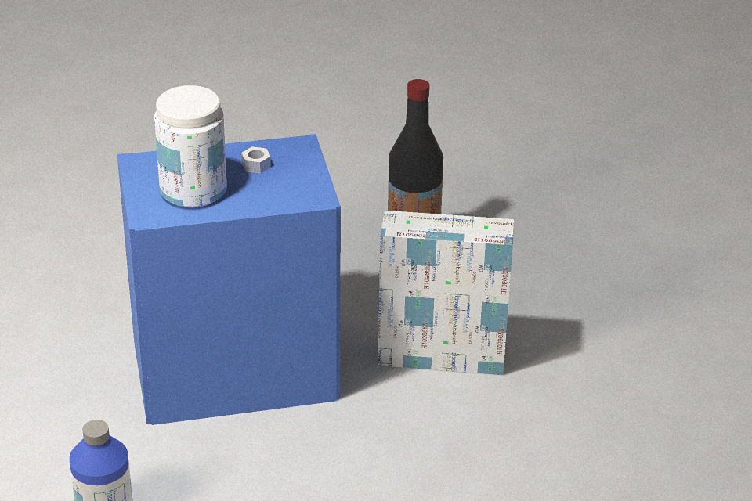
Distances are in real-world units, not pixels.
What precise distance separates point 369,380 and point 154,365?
0.986ft

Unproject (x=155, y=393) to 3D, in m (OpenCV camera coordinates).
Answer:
(-0.279, 0.181, 2.166)

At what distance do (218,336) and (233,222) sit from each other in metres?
0.17

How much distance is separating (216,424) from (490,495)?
368mm

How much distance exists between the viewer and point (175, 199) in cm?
204.5

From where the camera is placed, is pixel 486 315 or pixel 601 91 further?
pixel 601 91

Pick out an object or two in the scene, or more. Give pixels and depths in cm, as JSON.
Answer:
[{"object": "bottle", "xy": [99, 466], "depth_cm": 197.6}, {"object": "jar", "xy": [190, 146], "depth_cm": 199.7}]

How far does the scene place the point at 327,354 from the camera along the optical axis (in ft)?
7.18

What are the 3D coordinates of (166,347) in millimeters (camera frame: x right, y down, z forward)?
(-261, 120, 2127)

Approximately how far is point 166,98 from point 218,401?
0.42 meters

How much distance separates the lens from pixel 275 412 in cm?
221.8

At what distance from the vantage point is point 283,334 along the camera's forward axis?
2.15m

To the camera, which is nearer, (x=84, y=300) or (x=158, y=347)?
(x=158, y=347)

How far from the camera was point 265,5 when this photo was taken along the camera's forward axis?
3.12m

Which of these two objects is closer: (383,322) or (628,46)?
(383,322)

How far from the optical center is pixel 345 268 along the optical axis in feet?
8.12

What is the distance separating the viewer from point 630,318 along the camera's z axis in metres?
2.39

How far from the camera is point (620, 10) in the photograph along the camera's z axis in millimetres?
3117
